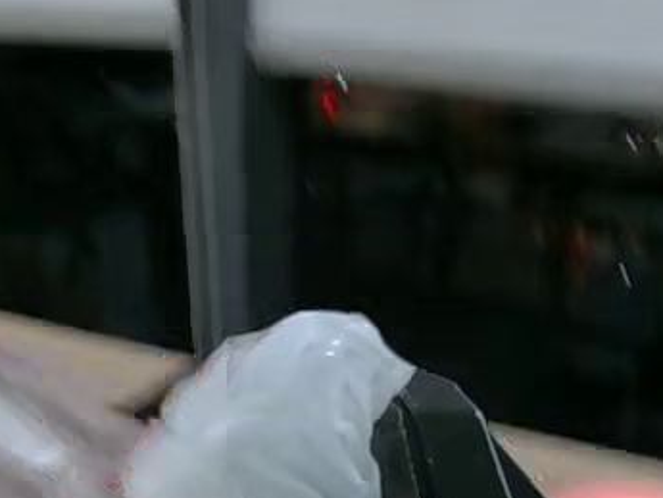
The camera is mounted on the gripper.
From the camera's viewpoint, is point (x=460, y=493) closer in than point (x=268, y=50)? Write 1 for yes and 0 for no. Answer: 1
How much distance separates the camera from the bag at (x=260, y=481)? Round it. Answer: About 7 centimeters.
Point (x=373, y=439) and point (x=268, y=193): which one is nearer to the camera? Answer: Point (x=373, y=439).
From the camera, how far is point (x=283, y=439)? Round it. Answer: About 7 centimeters.
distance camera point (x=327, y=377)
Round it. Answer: About 8 centimeters.
